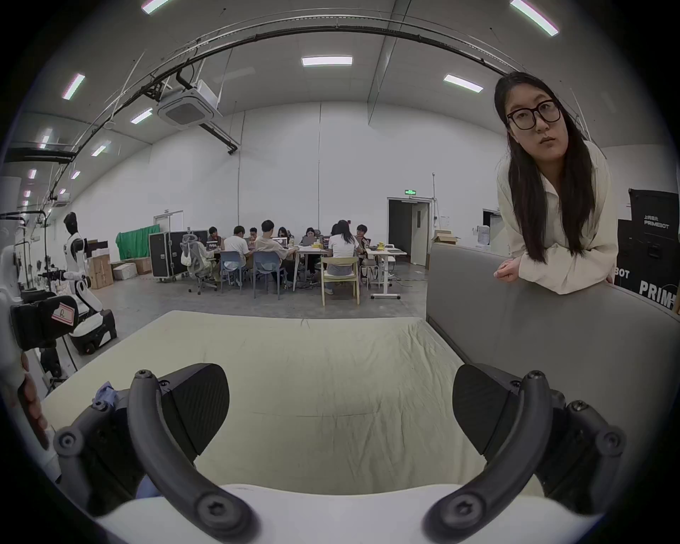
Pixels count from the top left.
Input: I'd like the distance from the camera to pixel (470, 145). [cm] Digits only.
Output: 431.2
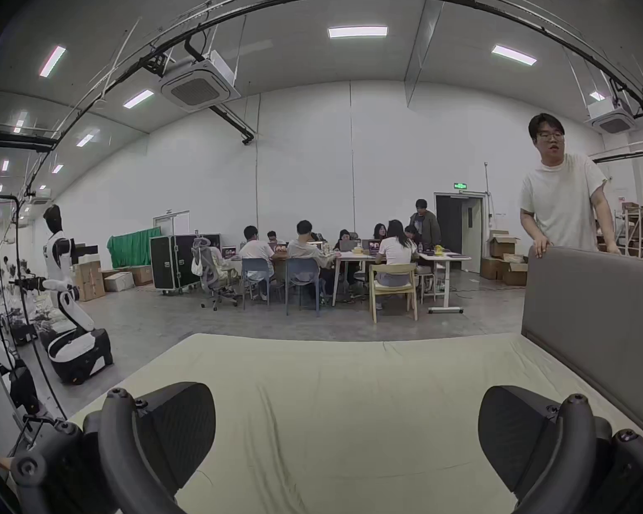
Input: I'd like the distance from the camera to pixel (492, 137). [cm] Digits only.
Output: 474.2
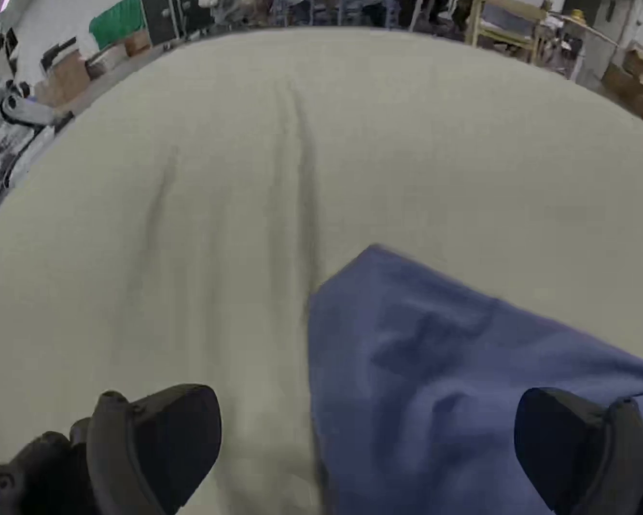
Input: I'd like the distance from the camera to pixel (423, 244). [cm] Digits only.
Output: 15.7
